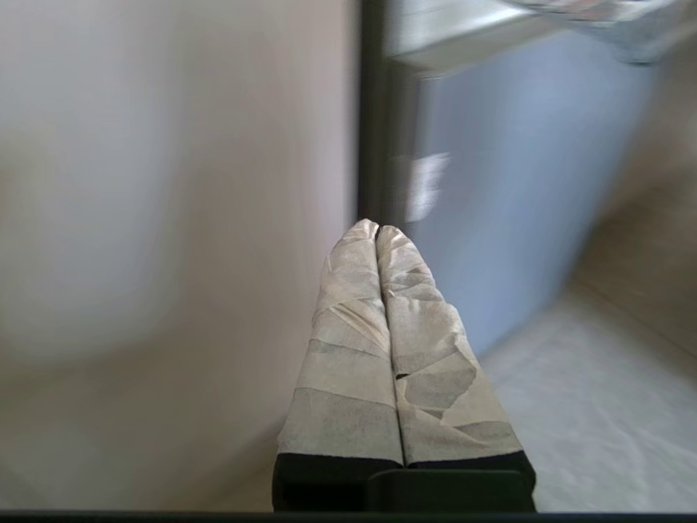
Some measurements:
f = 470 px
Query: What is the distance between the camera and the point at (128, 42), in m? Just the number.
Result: 0.363
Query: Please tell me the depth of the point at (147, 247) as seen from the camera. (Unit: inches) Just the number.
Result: 18.9
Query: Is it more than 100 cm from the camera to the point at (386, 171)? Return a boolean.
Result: False
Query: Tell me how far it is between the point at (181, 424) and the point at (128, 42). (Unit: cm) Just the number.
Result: 52.8
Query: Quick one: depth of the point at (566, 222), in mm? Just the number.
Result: 998
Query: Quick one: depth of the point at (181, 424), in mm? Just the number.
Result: 692
